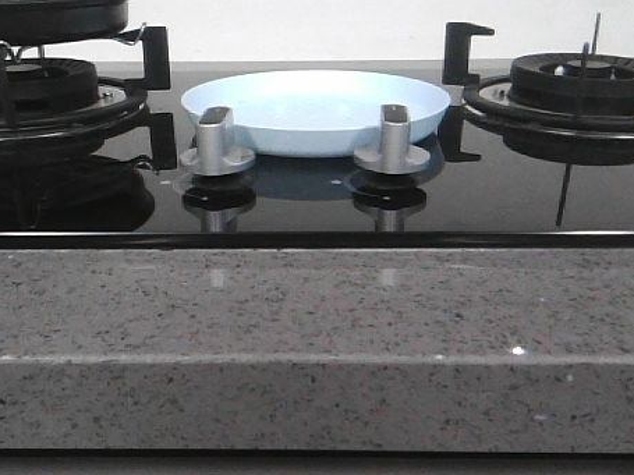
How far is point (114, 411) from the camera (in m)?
0.243
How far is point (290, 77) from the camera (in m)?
0.555
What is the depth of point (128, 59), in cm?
79.5
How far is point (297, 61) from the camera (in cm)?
78.9
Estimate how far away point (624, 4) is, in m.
0.759
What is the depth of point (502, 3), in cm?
76.3
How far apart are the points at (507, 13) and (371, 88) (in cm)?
32.0
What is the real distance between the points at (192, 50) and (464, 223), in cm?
38.8
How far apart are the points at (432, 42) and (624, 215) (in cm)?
32.9
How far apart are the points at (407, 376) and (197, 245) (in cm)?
12.4
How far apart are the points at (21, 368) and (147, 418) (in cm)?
4.7
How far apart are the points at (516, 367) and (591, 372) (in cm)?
2.5
